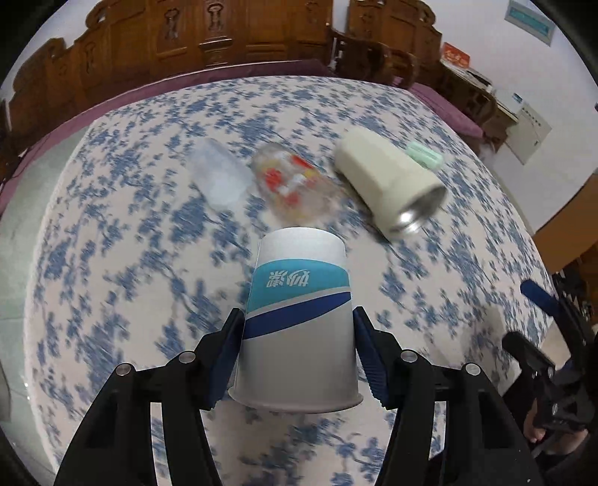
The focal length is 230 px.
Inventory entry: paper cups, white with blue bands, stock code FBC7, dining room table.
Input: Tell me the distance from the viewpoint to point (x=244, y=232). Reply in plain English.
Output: 24.1 cm from the camera.
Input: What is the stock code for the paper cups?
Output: The stock code for the paper cups is FBC7.
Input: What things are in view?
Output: In view are a paper cup between black gripper fingers, a translucent cup, a clear container with red markings, a cream cylindrical object, a small pale green item, a patterned tablecloth and carved wooden seating.
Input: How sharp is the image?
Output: The image is somewhat soft, with the clear container behind the cup looking blurred.
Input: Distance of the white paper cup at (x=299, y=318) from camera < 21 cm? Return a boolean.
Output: true
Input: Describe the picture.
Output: A black gripper holds an upside-down white paper cup with blue bands over a table with a blue floral cloth, with other items lying behind it and carved wooden seating in the background.
